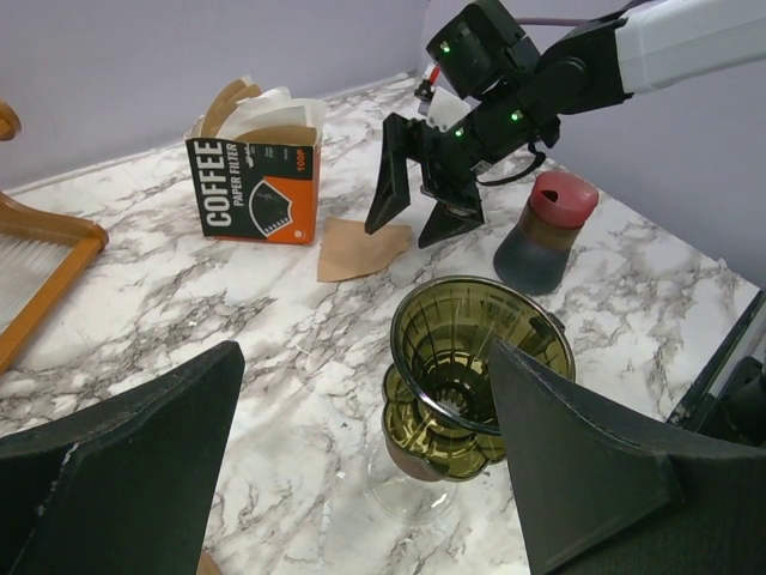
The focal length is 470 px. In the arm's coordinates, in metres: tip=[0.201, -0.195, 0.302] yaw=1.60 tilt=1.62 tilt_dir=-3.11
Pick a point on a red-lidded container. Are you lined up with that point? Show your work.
Red-lidded container: at (533, 256)
Going straight down, the gripper lands at: (330, 570)
Error right in the picture ≈ 0.211 m
Error up in the picture ≈ 0.317 m
Picture right, in the arm's axes = (cos(yaw), sin(yaw)) = (cos(1.60), sin(1.60)) = (-0.029, 1.000)
Picture up, in the arm's axes = (-sin(yaw), cos(yaw)) = (-1.000, -0.029)
Move = error right · picture right + error up · picture up = 0.211 · (-0.029, 1.000) + 0.317 · (-1.000, -0.029) = (-0.323, 0.202) m
Goal = tip + move = (0.201, -0.195) + (-0.323, 0.202) = (-0.122, 0.007) m
Length of the move = √((-0.323)² + 0.202²) = 0.381 m
Lined up (within 0.02 m)? 0.381 ≥ 0.02, so no
